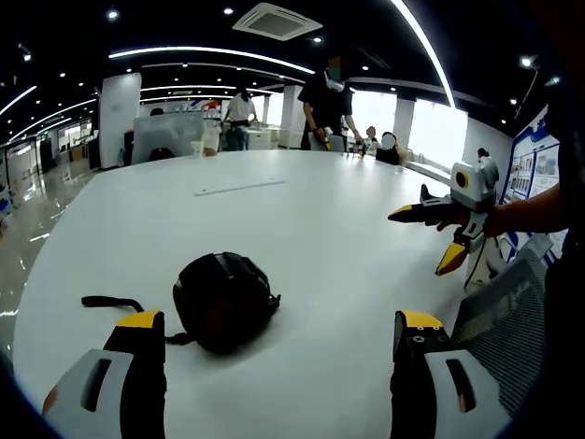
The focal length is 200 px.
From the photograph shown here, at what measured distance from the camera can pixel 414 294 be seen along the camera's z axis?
0.247 m

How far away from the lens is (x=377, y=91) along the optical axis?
483.3cm

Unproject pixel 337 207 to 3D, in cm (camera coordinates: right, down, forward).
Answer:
(11.8, -3.1, 50.6)

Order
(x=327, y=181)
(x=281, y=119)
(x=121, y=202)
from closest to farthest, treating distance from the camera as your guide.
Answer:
(x=121, y=202) < (x=327, y=181) < (x=281, y=119)

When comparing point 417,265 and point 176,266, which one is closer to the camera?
point 176,266

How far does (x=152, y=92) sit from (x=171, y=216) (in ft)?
22.741

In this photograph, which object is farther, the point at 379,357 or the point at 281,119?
the point at 281,119

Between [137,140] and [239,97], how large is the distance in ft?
7.267

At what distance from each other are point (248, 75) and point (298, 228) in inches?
264.62

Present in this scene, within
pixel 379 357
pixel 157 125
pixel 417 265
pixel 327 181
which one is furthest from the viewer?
pixel 157 125

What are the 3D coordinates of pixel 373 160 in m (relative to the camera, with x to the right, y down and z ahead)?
(0.743, -0.545, 1.651)

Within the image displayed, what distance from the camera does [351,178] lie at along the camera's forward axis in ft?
2.743

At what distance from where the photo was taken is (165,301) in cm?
18.8

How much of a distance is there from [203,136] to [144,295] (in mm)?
906

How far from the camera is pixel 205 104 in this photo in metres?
5.120

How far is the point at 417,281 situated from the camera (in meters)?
0.275

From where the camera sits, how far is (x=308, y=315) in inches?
8.29

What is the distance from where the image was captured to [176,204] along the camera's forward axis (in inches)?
16.29

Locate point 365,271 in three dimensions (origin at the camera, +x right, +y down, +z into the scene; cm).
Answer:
(11.7, 8.2, 29.2)

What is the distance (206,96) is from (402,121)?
20.204ft

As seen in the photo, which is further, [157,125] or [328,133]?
[328,133]

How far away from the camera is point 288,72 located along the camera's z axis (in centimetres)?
461.1

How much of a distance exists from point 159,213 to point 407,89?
6.389 metres
